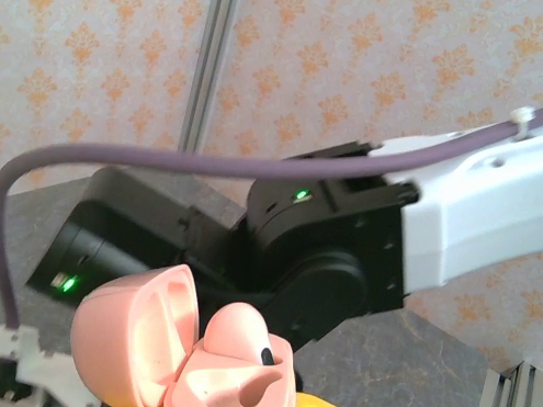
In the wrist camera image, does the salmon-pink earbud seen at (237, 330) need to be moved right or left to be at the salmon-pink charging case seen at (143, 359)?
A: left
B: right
A
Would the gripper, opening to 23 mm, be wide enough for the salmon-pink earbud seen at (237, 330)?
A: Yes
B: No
A
